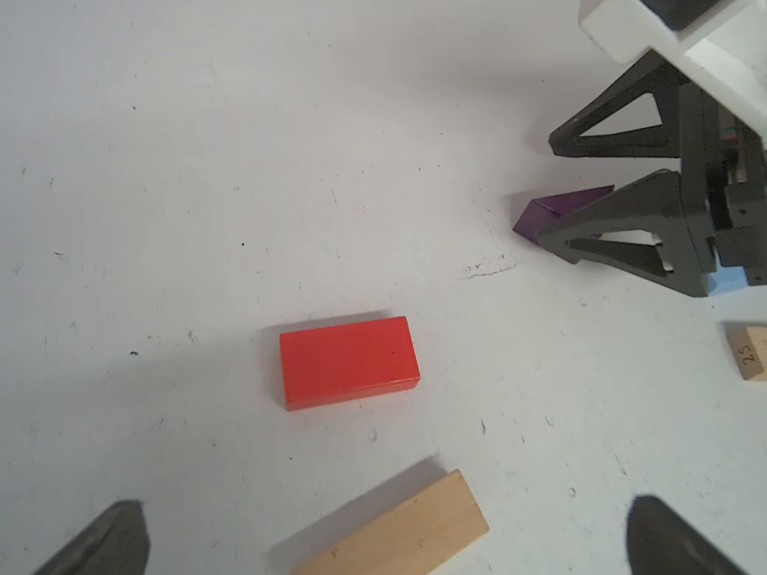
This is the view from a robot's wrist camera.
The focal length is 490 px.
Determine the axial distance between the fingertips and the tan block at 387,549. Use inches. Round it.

About 2 inches along the axis.

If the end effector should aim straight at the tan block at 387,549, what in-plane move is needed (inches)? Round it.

Roughly 1 inch right and 4 inches down.

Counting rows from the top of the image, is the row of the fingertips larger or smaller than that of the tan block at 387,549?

The row number is smaller for the fingertips.

